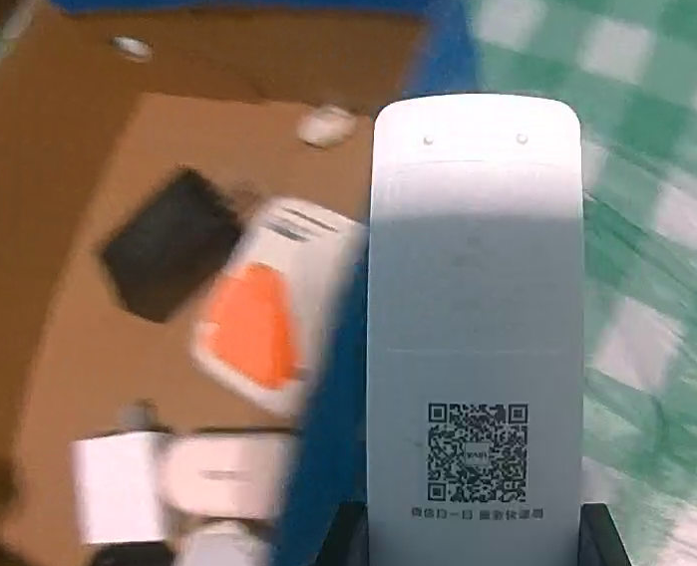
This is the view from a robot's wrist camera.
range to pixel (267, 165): 32 centimetres
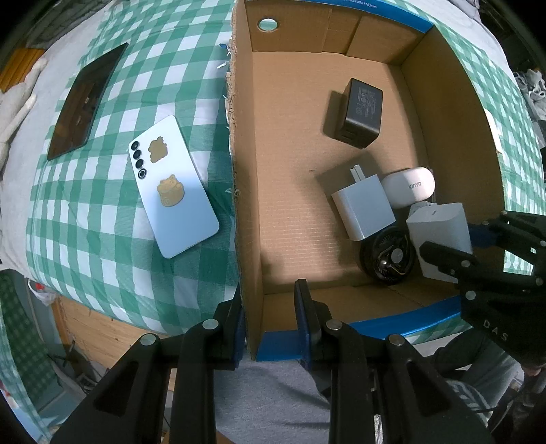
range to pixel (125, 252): 21 centimetres
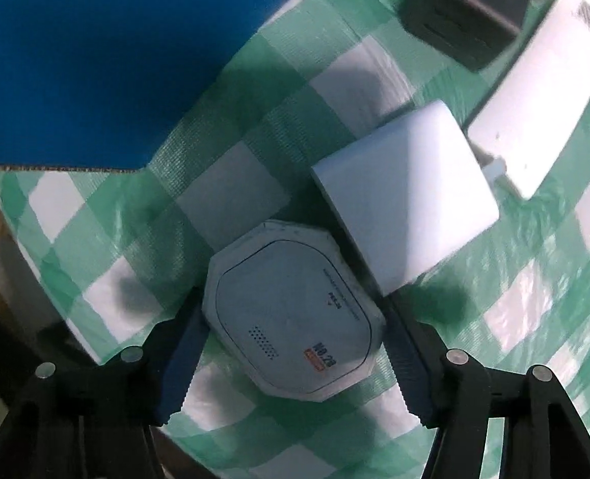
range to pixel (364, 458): 13 centimetres
